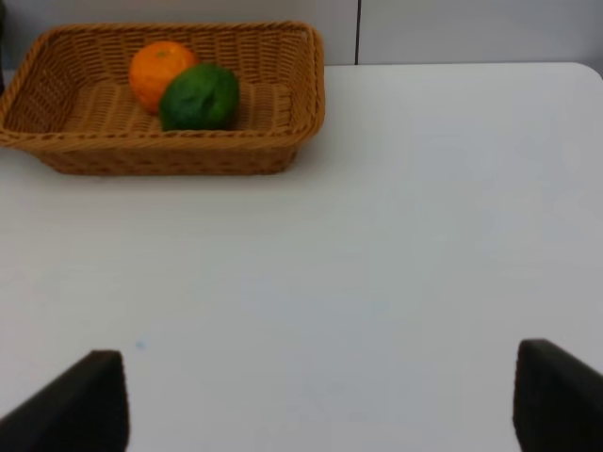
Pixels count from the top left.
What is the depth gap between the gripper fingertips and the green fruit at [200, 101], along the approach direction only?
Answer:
42.6 centimeters
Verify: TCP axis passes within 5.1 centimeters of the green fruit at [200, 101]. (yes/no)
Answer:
no
